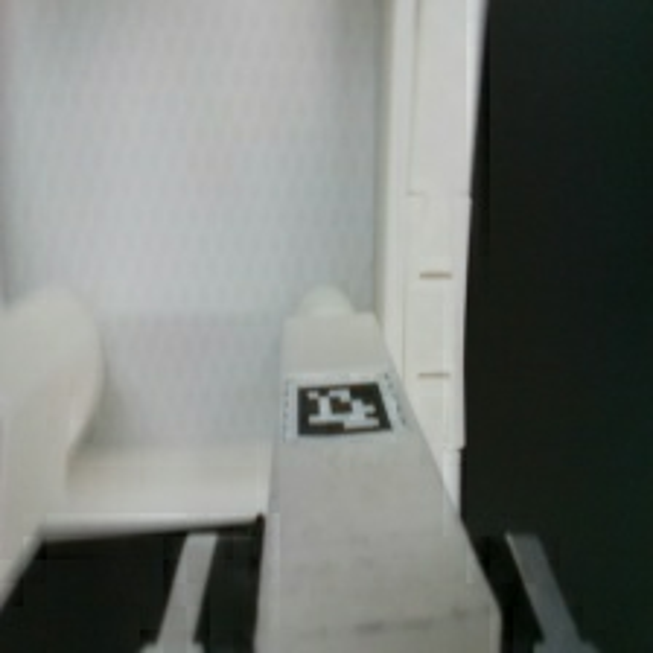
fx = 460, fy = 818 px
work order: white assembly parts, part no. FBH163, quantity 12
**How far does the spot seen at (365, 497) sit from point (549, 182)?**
Going straight from point (549, 182) to the spot seen at (365, 497) covers 5.7 in.

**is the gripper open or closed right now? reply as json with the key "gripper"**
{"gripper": "open"}

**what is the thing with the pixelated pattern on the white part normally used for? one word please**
tracking

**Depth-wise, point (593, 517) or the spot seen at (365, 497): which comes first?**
Looking at point (593, 517) and the spot seen at (365, 497), the camera sits closer to the spot seen at (365, 497).

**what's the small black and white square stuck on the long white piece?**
it's a printed fiducial marker.

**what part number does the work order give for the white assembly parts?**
the part number is FBH163.

